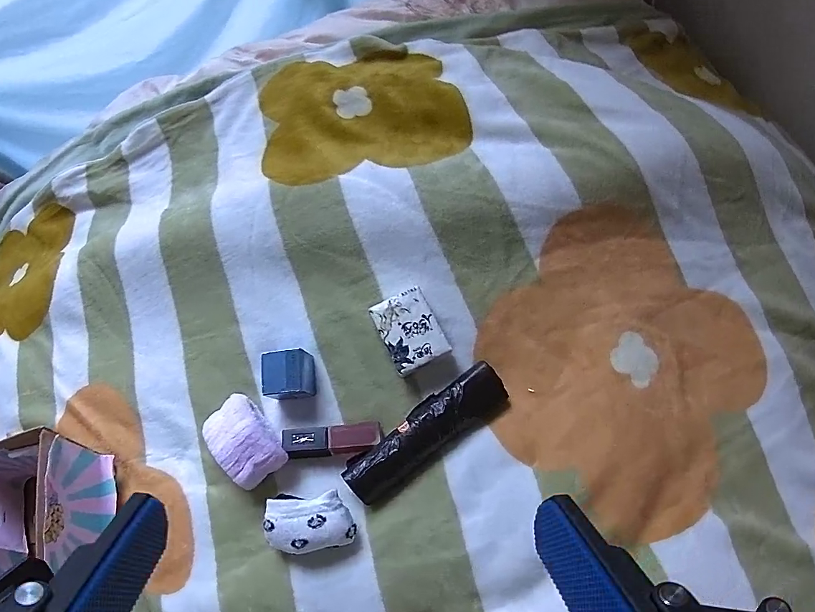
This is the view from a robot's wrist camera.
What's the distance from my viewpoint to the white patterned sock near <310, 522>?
30.2cm.

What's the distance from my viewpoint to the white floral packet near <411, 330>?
34.0cm.

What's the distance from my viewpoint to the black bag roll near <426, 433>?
32.1cm.

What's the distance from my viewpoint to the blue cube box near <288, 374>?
35.2cm.

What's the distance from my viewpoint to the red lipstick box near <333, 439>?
34.0cm.

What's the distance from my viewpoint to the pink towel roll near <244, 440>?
33.2cm.

